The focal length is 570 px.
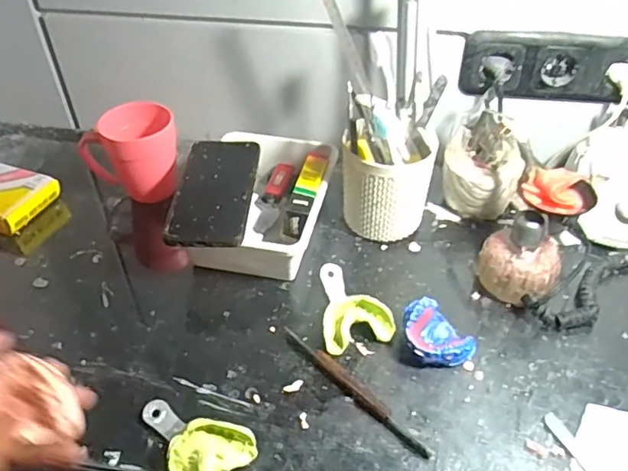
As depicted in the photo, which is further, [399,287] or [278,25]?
[278,25]

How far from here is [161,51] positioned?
2.364 ft

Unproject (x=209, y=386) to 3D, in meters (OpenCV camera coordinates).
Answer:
(-0.091, 0.132, 0.500)

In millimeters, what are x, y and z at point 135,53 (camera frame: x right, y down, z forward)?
(-226, -231, 728)

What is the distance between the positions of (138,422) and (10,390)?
0.532 ft

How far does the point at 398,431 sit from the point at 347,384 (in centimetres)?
5.7

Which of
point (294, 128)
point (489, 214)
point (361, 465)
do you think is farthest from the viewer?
point (294, 128)

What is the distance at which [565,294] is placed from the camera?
574 millimetres

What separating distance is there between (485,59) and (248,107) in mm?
300

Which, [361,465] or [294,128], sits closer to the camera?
[361,465]

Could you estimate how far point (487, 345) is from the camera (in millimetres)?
526

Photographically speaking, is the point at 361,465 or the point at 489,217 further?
the point at 489,217

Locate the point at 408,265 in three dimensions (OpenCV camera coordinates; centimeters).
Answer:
(10.0, 3.2, 60.4)

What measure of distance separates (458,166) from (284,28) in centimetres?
26.5

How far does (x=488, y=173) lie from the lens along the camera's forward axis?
614 mm

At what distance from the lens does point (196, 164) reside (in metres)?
0.62

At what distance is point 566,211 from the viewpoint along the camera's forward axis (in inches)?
20.14

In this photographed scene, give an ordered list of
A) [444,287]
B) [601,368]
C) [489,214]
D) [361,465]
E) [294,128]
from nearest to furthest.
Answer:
[361,465], [601,368], [444,287], [489,214], [294,128]

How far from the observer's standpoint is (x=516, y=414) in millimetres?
475

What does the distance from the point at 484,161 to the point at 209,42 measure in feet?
1.18

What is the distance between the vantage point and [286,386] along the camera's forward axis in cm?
49.6

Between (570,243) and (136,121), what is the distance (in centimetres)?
51.0

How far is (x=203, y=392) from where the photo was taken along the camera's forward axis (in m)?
0.49
